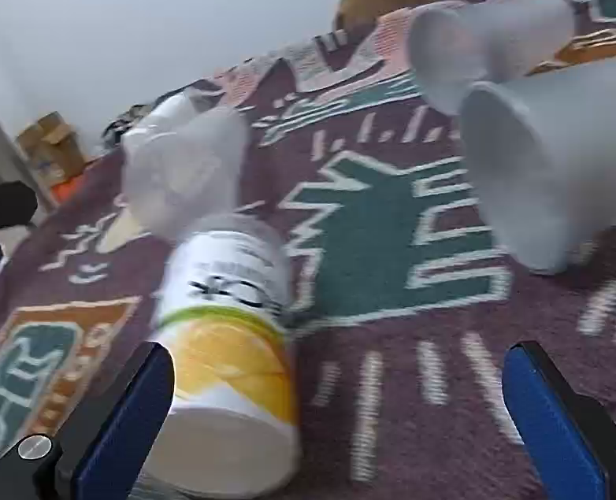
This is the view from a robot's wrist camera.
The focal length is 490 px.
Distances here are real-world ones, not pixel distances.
Q: Let me check the distance from the spot at pixel [29, 368] to the spot at pixel [409, 324].
A: I'd say 283 mm.
Q: For this image, determine the depth of the spot at pixel [9, 436].
A: Maybe 264 mm.
Q: Tell me the distance from the camera to the spot at pixel [563, 153].
A: I'd say 148 mm.
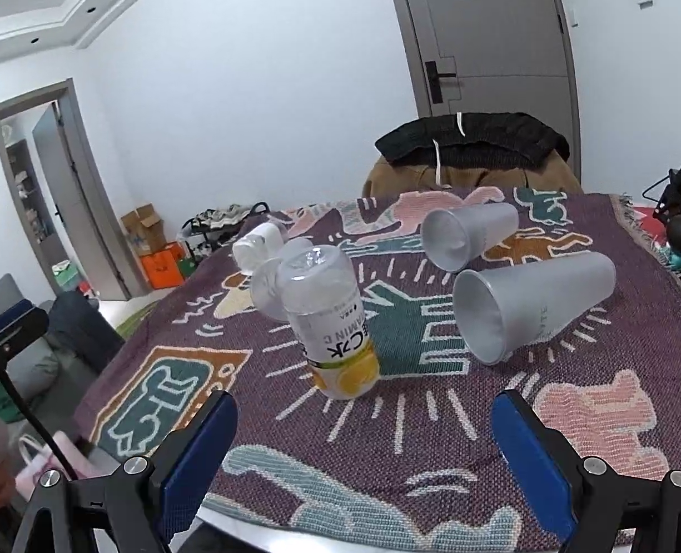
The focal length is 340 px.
Q: Let me check the distance from the spot at pixel [190, 119] to the spot at pixel [596, 331].
A: I'd say 2363 mm.
Q: For this image, determine the depth of the spot at pixel [251, 164].
A: Maybe 2025 mm.
Q: Tell me the distance from the camera to the spot at pixel [190, 119].
A: I'd say 1945 mm.
